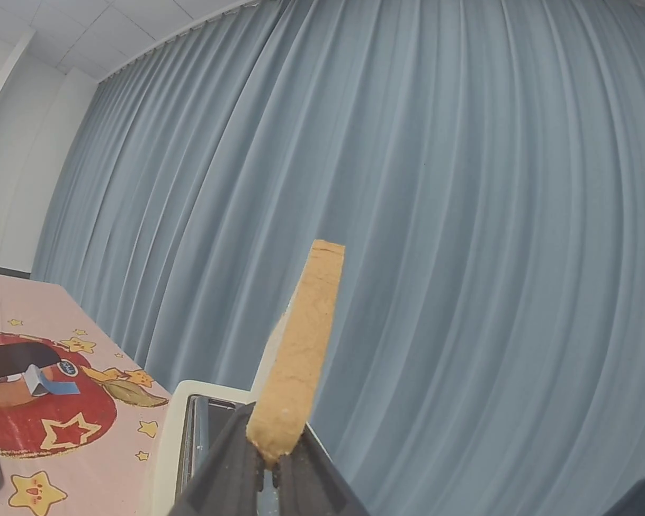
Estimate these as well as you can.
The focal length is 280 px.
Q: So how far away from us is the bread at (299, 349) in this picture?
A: Roughly 0.07 m from the viewpoint.
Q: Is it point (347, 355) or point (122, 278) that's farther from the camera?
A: Probably point (122, 278).
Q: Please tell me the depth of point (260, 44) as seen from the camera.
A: It's 1.29 m away.
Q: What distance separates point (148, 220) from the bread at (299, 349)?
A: My estimate is 1.59 m.
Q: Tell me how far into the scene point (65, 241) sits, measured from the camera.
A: 1.87 m, roughly.
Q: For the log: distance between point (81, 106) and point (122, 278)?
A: They're about 3.00 m apart.
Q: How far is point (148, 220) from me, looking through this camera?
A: It's about 1.33 m away.
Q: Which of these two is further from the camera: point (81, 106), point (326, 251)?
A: My answer is point (81, 106).
